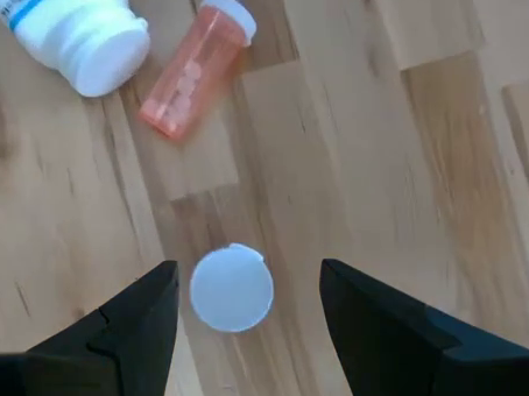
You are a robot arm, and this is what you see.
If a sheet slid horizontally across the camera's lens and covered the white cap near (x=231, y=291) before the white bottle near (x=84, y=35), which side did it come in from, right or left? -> right
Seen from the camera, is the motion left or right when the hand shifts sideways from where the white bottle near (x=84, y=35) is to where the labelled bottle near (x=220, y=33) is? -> right
